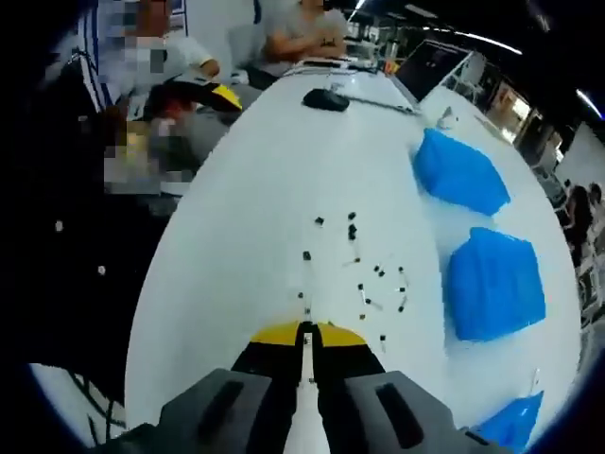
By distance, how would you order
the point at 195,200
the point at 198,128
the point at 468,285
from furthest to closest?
the point at 198,128, the point at 195,200, the point at 468,285

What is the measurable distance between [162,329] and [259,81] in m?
1.10

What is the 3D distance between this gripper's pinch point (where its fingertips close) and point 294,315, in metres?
0.04

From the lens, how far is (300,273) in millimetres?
181

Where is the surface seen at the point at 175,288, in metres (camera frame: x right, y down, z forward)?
(-0.133, 0.060, 0.162)

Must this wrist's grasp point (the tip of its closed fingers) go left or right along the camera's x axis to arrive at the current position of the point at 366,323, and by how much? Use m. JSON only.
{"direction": "right", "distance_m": 0.041}

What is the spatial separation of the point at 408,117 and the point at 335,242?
16.17 inches

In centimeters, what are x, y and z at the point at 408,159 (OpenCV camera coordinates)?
(16.9, -11.5, 28.9)

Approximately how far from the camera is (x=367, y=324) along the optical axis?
15.6cm

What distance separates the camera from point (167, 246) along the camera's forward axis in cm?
18.6

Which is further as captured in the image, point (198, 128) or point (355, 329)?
point (198, 128)

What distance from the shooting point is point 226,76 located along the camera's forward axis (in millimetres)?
798

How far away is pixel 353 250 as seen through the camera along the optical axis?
0.643 ft

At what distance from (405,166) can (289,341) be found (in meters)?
0.29

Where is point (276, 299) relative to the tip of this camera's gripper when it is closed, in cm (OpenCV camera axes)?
(-3.9, 0.7, 3.9)

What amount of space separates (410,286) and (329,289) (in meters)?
0.08

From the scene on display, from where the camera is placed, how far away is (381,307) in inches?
6.50

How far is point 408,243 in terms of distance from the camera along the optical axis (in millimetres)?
203

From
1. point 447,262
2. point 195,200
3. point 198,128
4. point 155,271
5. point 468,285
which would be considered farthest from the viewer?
point 198,128

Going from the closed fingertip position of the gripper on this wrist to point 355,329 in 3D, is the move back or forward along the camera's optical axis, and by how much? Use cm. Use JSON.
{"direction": "forward", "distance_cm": 2.7}

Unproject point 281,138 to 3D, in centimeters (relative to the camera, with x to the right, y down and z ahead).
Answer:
(-4.2, -14.3, 29.4)

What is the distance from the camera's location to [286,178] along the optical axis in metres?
0.24

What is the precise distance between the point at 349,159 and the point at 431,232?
0.15 meters

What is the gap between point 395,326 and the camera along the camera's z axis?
0.15 m

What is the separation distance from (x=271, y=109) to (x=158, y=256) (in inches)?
13.58

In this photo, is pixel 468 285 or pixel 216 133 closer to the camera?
pixel 468 285

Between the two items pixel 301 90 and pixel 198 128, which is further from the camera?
pixel 198 128
